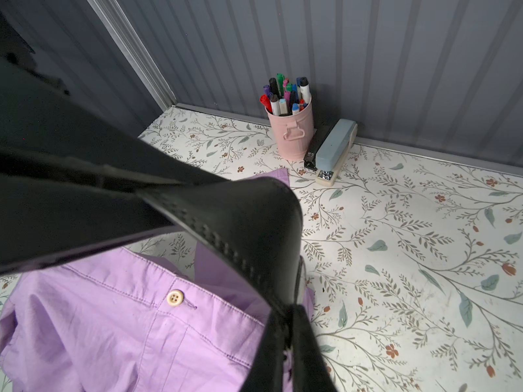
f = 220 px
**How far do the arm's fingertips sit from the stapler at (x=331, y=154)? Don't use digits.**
three hundred thirty-eight millimetres

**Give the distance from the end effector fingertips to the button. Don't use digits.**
one hundred eighty-six millimetres

